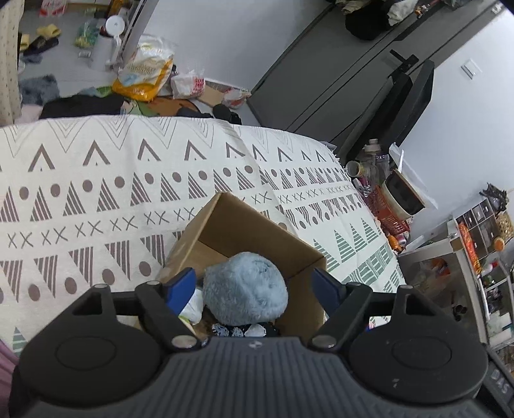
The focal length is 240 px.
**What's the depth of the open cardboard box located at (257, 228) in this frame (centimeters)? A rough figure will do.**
approximately 27 cm

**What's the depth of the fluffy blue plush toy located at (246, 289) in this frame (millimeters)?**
approximately 218 mm

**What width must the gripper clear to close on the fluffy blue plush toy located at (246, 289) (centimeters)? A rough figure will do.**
approximately 9 cm

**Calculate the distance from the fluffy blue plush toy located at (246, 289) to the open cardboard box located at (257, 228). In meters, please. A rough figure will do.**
approximately 0.08 m

